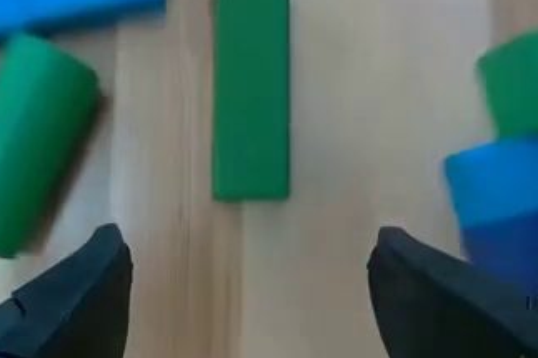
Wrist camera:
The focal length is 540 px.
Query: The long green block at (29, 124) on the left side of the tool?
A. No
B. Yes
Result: B. Yes
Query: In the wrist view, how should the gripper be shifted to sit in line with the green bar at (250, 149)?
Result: Right: 0.6 cm; up: 0.1 cm.
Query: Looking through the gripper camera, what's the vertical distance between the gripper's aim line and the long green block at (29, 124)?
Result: Up: 1.3 cm.
